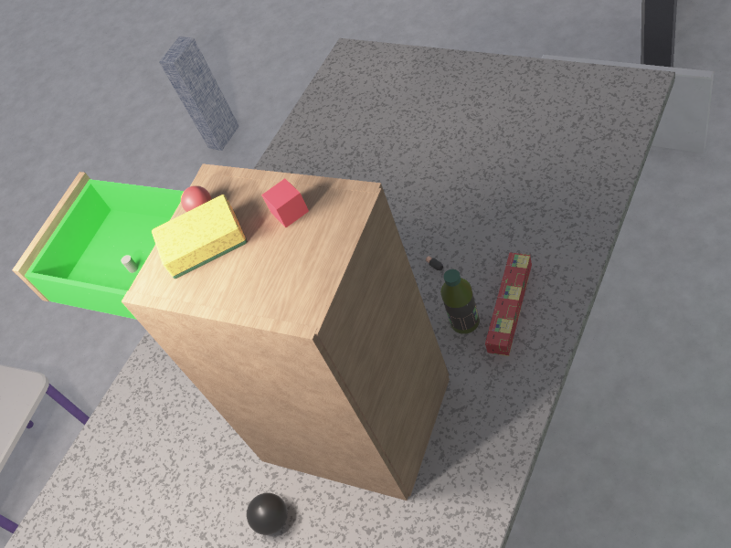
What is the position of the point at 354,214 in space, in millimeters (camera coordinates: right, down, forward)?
(-15, -80, 1094)

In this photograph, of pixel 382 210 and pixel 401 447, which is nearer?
pixel 382 210

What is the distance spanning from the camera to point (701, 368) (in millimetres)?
2406

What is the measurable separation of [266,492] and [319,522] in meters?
0.108

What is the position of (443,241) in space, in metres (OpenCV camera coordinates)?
(0.166, -0.069, 1.733)

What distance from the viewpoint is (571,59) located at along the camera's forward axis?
9.196ft

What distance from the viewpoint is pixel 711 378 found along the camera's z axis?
93.73 inches

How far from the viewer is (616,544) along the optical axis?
7.152 feet

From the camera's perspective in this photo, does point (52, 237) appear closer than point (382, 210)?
No

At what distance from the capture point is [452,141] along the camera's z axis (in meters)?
1.899

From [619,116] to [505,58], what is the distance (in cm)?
35.1

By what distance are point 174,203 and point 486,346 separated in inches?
24.95

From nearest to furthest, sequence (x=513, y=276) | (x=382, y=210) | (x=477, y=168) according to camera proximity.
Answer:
(x=382, y=210), (x=513, y=276), (x=477, y=168)

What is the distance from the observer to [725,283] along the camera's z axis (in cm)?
254.7

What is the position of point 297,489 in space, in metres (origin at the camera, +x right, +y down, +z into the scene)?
(-0.124, 0.393, 1.485)

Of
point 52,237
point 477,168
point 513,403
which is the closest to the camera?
point 52,237

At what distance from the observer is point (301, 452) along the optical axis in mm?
1400

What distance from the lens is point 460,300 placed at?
1498 millimetres

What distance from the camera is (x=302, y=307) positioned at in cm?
102.4

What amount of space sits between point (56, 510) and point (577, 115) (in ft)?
4.540

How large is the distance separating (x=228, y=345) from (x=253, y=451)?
1.506 ft

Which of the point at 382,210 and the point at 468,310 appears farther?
the point at 468,310

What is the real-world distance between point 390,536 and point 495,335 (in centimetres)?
41.2
